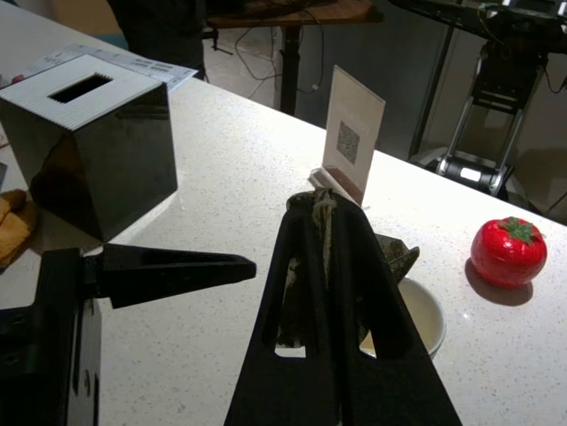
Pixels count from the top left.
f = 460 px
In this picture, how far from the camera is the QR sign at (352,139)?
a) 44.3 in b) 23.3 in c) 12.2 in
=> b
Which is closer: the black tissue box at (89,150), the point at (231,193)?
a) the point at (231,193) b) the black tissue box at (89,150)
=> b
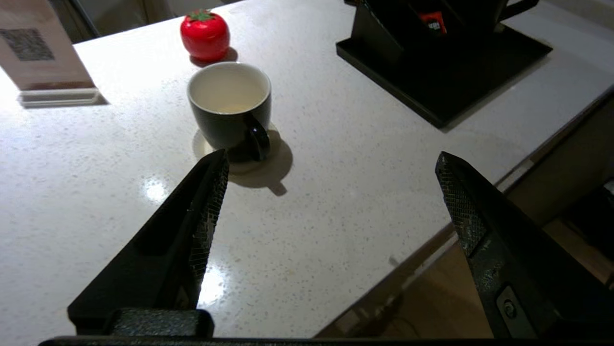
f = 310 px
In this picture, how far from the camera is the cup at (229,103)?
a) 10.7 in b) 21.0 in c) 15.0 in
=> c
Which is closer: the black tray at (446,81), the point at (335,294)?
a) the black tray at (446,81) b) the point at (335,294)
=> b
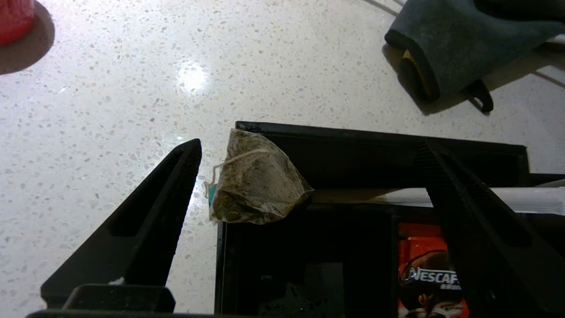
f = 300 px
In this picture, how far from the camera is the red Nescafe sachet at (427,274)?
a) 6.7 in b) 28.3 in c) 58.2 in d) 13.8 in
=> a
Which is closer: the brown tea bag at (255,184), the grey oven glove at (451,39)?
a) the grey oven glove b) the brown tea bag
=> b
